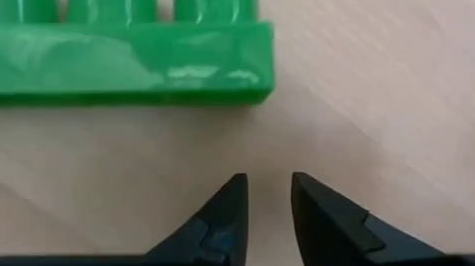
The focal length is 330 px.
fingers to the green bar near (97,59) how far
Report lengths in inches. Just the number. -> 2.6
